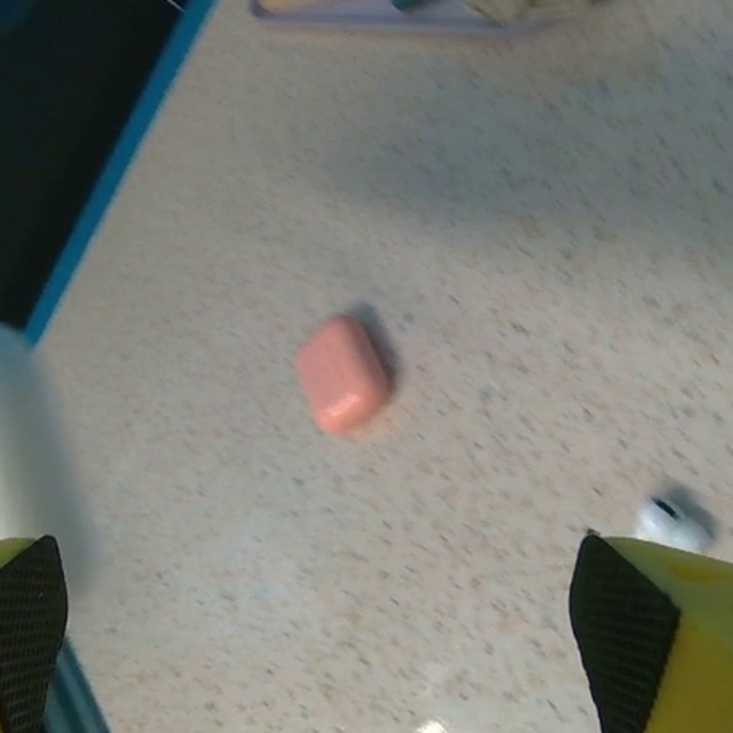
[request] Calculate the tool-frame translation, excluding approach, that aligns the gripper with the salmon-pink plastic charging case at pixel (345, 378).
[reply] The in-plane displacement from the gripper axis to the salmon-pink plastic charging case at pixel (345, 378) amounts to 1.7 cm to the right and 10.9 cm down.
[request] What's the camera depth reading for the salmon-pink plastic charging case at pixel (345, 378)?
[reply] The salmon-pink plastic charging case at pixel (345, 378) is at a depth of 34.5 cm.
